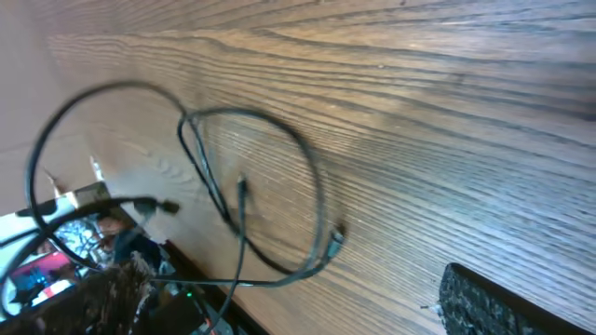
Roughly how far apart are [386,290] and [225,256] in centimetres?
24.5

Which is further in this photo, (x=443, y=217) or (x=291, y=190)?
(x=291, y=190)

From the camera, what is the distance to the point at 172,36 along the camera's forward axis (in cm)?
27.6

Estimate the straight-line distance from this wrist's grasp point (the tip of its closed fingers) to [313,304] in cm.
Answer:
21.2

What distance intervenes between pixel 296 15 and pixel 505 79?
0.363 feet

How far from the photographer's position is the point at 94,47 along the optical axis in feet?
1.478

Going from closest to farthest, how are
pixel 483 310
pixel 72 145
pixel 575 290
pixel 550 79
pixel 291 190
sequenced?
pixel 483 310 → pixel 550 79 → pixel 575 290 → pixel 291 190 → pixel 72 145

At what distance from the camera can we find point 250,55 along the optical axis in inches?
8.31

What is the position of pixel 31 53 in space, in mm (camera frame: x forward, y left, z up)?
(683, 603, 257)

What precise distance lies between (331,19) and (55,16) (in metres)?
0.622

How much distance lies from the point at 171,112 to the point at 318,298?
250 mm

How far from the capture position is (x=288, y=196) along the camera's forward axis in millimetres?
245

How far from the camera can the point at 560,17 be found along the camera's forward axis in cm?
9.8

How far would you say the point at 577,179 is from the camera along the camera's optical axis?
111 millimetres

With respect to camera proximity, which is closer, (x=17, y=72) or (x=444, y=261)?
(x=444, y=261)

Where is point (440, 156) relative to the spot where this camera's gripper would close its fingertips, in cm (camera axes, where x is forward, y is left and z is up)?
(4.9, -7.0, 3.9)

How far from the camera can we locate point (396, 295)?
0.661 ft

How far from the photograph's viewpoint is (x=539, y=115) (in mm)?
111

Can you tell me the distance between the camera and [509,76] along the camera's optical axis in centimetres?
11.3

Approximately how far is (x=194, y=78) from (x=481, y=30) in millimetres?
233

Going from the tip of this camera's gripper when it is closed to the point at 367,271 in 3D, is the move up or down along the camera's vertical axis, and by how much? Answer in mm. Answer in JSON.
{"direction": "down", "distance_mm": 39}

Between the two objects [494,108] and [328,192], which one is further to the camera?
[328,192]

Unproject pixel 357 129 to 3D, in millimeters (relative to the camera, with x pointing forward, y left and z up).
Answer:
(172, -35, 21)

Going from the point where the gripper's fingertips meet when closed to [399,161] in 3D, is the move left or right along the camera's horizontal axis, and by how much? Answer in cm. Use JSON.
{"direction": "right", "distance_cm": 5.6}

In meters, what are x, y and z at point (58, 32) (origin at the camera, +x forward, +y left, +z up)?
(0.567, 0.449, 0.254)

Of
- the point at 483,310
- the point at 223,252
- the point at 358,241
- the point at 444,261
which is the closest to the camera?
the point at 483,310

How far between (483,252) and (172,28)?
0.953 feet
